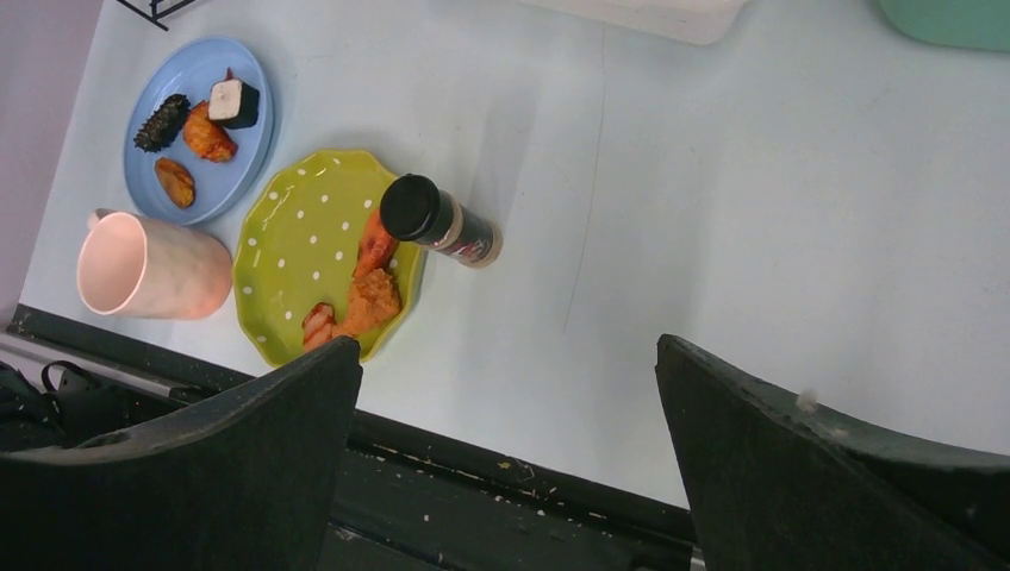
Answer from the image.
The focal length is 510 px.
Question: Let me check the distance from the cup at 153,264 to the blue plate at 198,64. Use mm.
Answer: 252 mm

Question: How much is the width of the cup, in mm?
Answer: 82 mm

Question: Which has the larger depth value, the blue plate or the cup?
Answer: The blue plate

